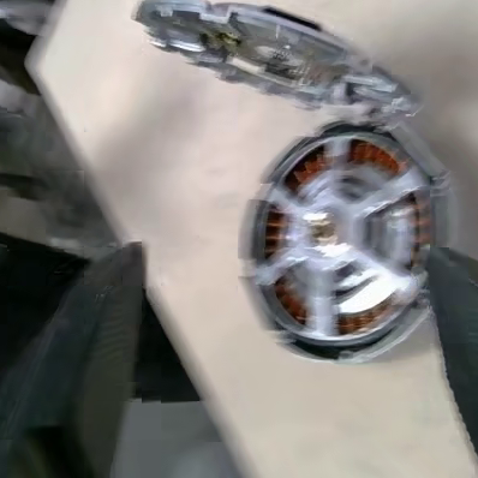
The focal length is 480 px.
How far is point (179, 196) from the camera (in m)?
0.30
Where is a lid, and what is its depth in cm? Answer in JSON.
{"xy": [266, 48], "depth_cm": 14.8}
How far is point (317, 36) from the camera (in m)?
0.13
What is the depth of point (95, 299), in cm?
8.1
